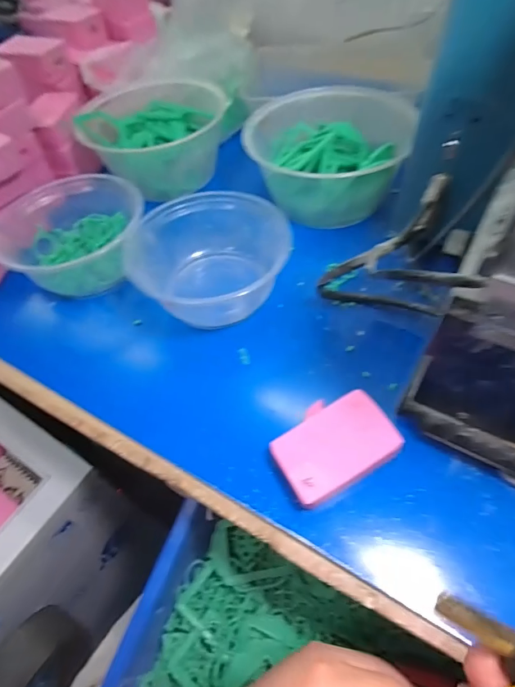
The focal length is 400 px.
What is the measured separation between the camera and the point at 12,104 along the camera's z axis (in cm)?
39.9

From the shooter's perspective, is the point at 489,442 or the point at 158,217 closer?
the point at 489,442

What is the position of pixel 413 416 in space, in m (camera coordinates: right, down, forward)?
(0.108, 0.051, 0.276)

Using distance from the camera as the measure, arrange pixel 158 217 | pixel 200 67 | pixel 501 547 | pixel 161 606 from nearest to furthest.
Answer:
pixel 501 547
pixel 161 606
pixel 158 217
pixel 200 67

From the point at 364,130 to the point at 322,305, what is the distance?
0.268 metres

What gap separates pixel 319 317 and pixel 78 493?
33.2cm

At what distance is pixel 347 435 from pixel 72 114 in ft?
1.478

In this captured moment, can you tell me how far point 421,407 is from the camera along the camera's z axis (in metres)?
0.272

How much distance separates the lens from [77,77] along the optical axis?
1.569 ft

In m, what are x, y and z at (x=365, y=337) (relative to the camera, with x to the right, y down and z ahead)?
(0.088, -0.005, 0.327)

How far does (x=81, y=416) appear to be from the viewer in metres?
0.311

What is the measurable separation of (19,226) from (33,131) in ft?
0.382

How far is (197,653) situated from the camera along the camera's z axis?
0.316 meters

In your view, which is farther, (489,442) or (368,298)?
(368,298)

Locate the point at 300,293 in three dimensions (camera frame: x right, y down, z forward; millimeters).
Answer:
(39, -46, 365)

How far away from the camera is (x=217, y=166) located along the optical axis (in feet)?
1.595

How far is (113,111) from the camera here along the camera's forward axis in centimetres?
47.5

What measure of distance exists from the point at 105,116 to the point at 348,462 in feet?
1.541

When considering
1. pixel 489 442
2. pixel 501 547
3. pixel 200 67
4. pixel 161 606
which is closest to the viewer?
pixel 501 547

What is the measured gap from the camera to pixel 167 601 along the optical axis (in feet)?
1.067

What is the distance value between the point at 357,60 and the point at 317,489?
26.25 inches

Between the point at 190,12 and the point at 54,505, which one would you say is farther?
the point at 190,12

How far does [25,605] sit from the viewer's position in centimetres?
44.3
